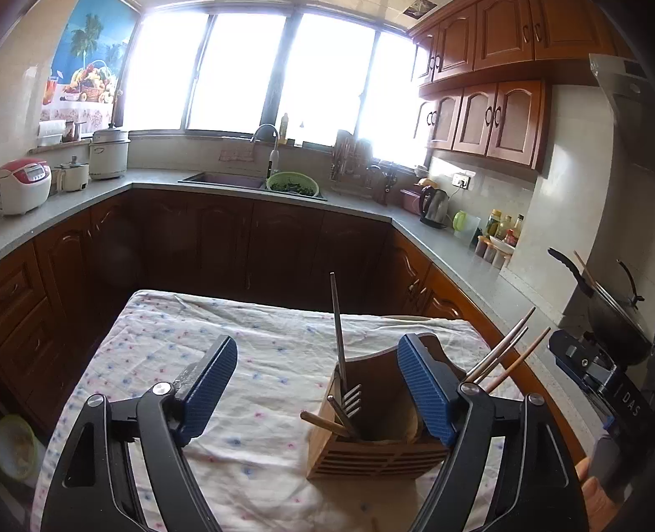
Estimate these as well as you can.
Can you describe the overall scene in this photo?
It shows a kitchen with dark reddish-brown cabinets and a light grey counter running around the walls beneath wide windows. In front is a table covered with a flower-patterned cloth, with a wooden utensil holder on it. Black gripper arms with blue pads reach in from the bottom of the picture.
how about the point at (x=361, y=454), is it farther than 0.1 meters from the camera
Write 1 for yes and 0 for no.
1
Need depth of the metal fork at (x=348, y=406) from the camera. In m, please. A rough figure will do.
around 0.18 meters
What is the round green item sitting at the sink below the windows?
A green basket or colander
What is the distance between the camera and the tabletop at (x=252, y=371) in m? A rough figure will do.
around 0.34 meters
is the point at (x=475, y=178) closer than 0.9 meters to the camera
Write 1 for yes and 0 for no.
0
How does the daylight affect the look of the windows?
They are overexposed and look almost pure white.
